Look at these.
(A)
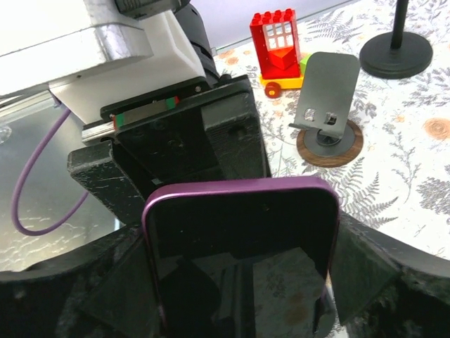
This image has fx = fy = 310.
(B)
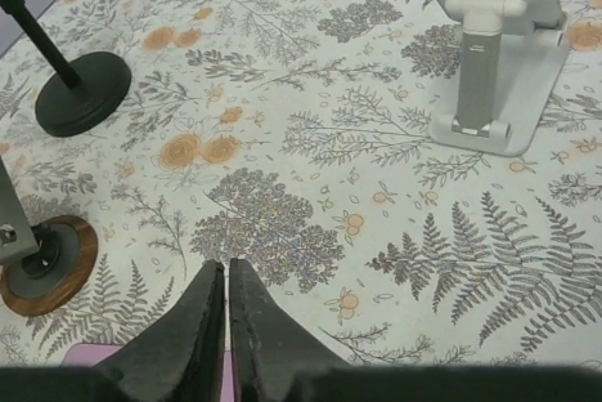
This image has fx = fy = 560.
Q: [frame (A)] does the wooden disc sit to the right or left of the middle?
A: right
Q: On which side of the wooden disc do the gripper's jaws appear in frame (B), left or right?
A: right
